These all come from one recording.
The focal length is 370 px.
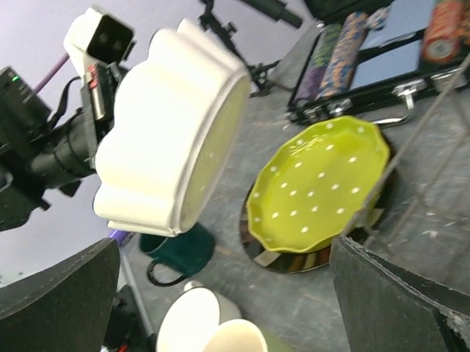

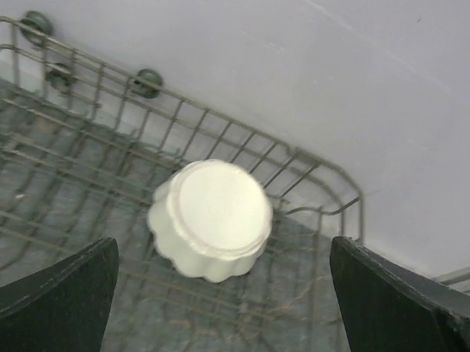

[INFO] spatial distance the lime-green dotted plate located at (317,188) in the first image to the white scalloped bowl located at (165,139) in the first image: 30.7 cm.
